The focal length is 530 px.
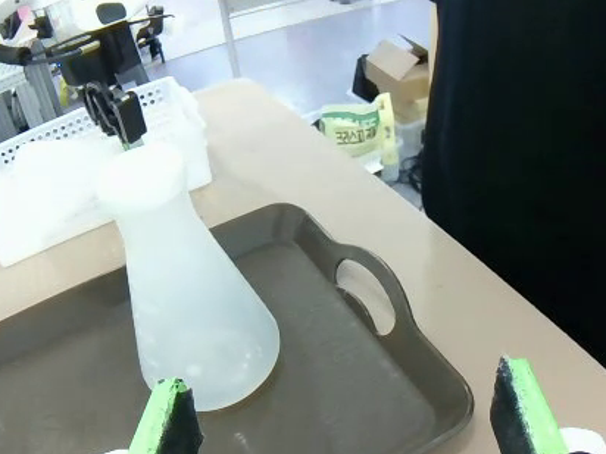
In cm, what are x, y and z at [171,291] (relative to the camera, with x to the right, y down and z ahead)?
(-7.7, 3.7, 30.7)

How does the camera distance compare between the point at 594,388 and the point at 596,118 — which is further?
the point at 596,118

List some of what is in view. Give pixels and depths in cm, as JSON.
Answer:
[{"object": "tray", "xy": [365, 366], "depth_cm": 36.3}]

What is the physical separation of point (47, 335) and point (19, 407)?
7.5cm

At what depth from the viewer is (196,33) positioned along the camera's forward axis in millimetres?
4139

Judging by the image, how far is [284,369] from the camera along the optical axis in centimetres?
37.4

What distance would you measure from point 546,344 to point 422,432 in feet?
0.379

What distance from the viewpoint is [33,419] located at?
370 mm

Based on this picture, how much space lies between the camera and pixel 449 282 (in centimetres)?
41.6

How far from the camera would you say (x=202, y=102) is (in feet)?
2.660

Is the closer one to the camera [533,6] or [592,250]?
[533,6]

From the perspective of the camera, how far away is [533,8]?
1.159 feet

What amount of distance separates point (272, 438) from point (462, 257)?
8.62 inches

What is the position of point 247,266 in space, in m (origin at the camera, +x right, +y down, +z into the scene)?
(-0.049, 0.035, 0.473)

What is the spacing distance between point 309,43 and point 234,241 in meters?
3.439

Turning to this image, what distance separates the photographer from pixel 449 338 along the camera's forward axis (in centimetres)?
37.2

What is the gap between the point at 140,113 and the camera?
560 mm

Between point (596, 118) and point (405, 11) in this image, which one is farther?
point (405, 11)
